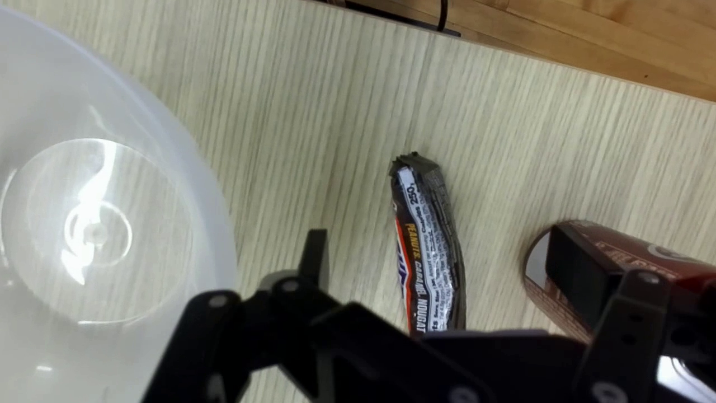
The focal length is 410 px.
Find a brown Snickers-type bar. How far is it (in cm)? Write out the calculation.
Pixel: (431, 266)
Edges: (398, 246), (456, 238)
Size in the image = sqrt((456 - 398)**2 + (246 - 238)**2) = 59 px
Actual size ~ 3.1 cm
Depth = focal length * actual size / size in the image = 410 * 3.1 / 59 = 21.5 cm
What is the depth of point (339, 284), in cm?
23.4
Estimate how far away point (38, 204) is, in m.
0.226
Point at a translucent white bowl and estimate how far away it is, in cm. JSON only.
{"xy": [118, 233], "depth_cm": 22.9}
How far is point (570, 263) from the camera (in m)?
0.144
